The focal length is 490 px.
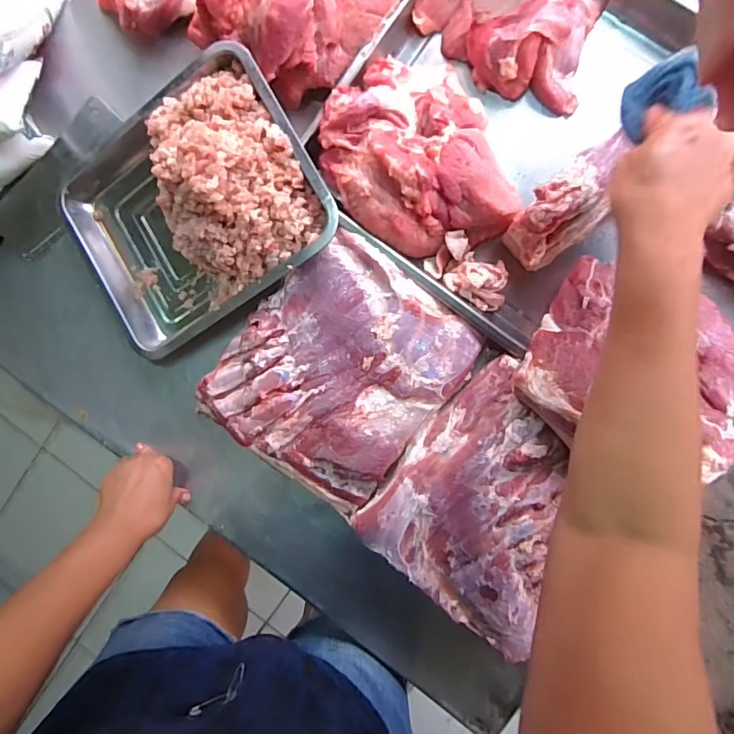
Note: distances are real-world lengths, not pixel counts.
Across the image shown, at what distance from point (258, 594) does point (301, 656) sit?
2.734 ft

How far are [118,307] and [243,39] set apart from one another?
0.34 metres

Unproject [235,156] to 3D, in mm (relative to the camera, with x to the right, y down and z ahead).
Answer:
(-136, -216, 491)

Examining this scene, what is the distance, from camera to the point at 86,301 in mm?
613

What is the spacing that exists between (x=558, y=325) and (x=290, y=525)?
0.39 metres

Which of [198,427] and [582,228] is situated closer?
[582,228]

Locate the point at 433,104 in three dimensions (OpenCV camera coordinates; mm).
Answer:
(72, -289, 535)

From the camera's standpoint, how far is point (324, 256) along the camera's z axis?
55.2 cm

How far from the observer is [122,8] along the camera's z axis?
558 millimetres

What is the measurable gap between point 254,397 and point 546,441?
0.33m

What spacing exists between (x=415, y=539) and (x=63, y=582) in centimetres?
34.4

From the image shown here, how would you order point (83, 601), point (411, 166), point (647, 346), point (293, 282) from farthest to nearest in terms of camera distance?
point (293, 282), point (411, 166), point (83, 601), point (647, 346)

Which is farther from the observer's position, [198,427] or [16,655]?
[198,427]

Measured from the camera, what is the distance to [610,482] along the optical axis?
352 mm

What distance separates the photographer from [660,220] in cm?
35.4

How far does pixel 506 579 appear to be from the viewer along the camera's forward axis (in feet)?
1.72

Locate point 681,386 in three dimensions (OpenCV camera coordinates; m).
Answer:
(0.212, 0.013, 0.341)

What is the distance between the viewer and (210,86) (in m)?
0.52

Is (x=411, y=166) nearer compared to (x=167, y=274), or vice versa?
(x=411, y=166)

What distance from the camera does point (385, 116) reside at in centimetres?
54.4

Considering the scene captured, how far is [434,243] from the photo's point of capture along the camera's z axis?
560 mm

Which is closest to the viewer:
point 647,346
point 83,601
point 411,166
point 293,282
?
point 647,346

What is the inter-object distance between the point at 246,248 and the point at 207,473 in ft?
0.96
